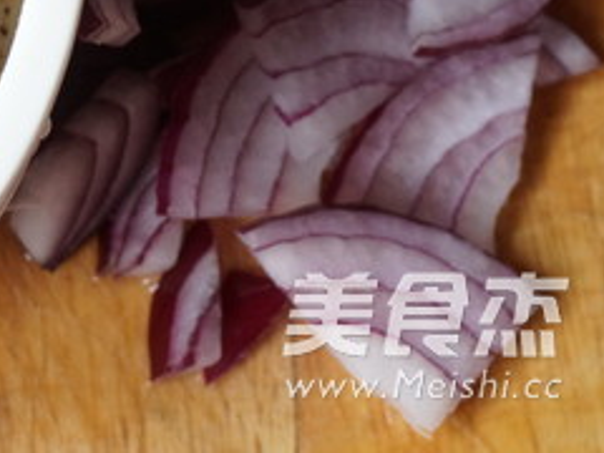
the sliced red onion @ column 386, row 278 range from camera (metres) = 0.485
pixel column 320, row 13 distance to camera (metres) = 0.495
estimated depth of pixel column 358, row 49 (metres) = 0.496
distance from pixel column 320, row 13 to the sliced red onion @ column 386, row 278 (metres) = 0.045
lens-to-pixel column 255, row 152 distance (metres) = 0.487
